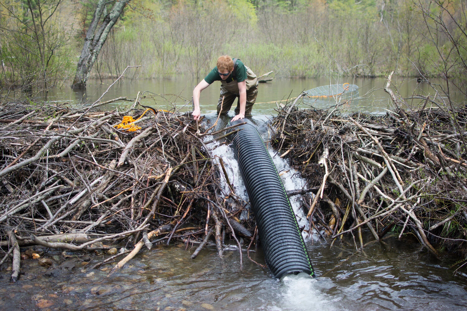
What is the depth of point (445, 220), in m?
3.514
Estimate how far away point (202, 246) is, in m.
3.469
